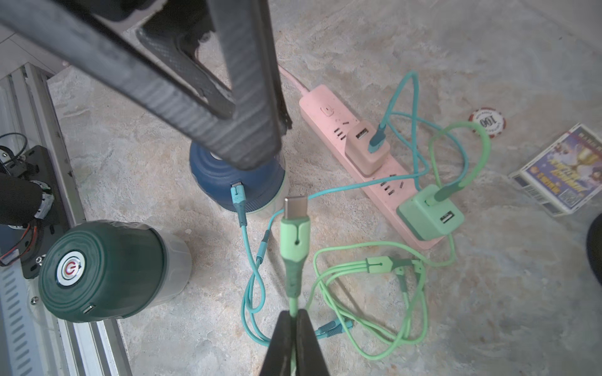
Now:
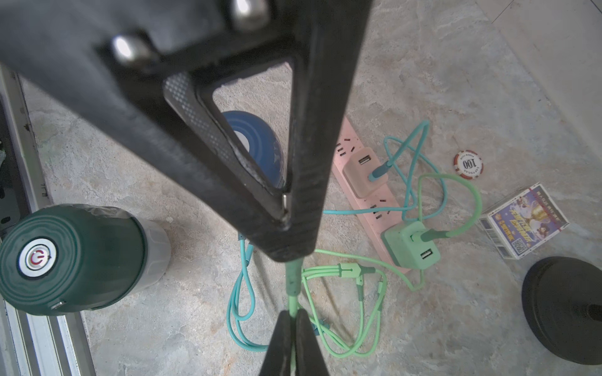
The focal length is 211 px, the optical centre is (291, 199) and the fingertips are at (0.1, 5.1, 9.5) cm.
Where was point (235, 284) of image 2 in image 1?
[249, 280]
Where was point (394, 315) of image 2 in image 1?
[429, 298]
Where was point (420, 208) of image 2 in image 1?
[436, 175]
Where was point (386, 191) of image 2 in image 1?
[396, 165]
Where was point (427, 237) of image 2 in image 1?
[441, 196]
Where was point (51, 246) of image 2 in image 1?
[81, 256]
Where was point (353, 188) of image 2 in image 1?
[358, 166]
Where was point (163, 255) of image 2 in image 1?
[184, 264]
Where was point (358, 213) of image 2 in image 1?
[363, 187]
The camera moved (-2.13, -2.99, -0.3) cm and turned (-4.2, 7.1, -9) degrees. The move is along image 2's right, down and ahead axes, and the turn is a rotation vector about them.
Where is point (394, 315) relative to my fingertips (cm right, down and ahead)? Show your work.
Same point in image 1: (429, 298)
Lens distortion: small
Without the rotation = (429, 298) rotated by (4.2, -7.1, 9) degrees = (377, 291)
Parallax in y = 291 − 315 = -24 px
Pixels from centre = 291 − 199 = 92 px
Depth = (focal length × move down − pixels from centre × move ahead) ÷ parallax = (211 × (-2.99) − 92 × (-0.3)) ÷ (-24) = (-630.89 − (-27.6)) ÷ (-24) = -603.29 ÷ (-24) = 25.1 cm
Right of the camera ≈ 12.2 cm
Down from the camera ≈ 12.9 cm
Offset = (right, down, depth) − fingertips = (12.2, 12.9, 25.1) − (0.1, 5.1, 9.5) = (12.1, 7.8, 15.6) cm
Between the fingers? no
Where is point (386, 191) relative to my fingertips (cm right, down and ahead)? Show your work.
Same point in image 1: (396, 165)
Lens distortion: small, but non-square pixels can throw off triangulation
Depth ≈ 26.9 cm
Right of the camera = (x − centre x) × depth ÷ focal length = (386 − 291) × 26.9 ÷ 211 = 12.1 cm
Down from the camera = (y − centre y) × depth ÷ focal length = (191 − 199) × 26.9 ÷ 211 = -1.0 cm
Offset = (right, down, depth) − fingertips = (12.1, -1.0, 26.9) − (0.1, 5.1, 9.5) = (12.0, -6.1, 17.4) cm
Between the fingers? no
